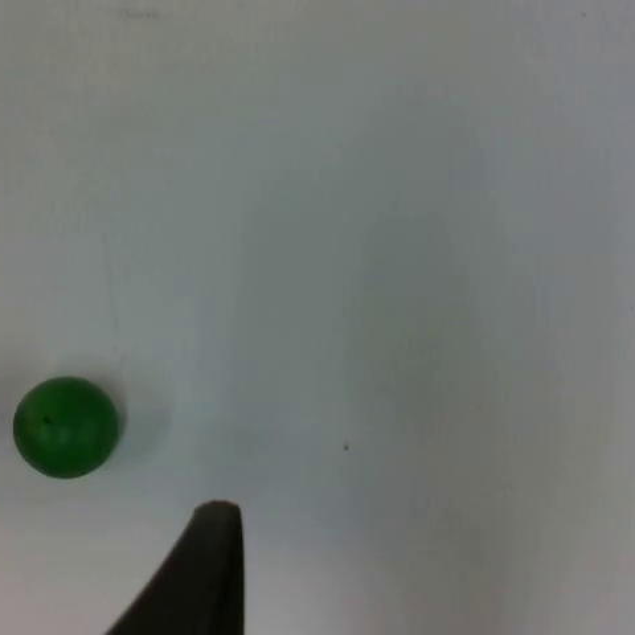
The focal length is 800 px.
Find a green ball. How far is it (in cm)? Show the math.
Pixel: (65, 417)
Opposite edges: (30, 464), (103, 391)
Apparent size = √((103 − 30)² + (464 − 391)²) = 103 px
Real size ≈ 4.2 cm
Distance from the camera = focal length × real size ÷ apparent size = 800 × 4.2 ÷ 103 = 32.6 cm
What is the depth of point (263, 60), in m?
0.419
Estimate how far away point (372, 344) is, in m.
0.377
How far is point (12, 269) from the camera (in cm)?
39.4
